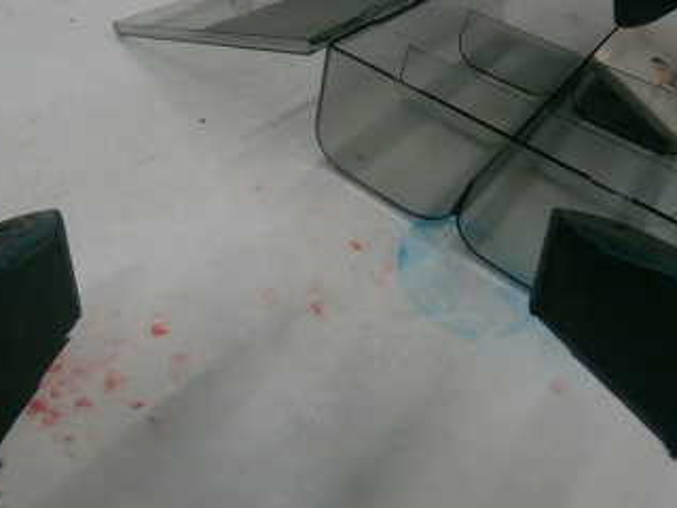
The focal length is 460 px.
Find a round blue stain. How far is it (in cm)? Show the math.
Pixel: (464, 297)
Edges: (404, 234), (506, 336)
Size in pixels = sqrt((506 - 404)^2 + (336 - 234)^2) = 144 px
Physical size ≈ 4.6 cm
Depth = focal length * physical size / size in pixels = 460 * 4.6 / 144 = 14.7 cm
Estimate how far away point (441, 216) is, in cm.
16.0
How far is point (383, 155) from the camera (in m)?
0.159
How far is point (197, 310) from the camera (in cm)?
13.3
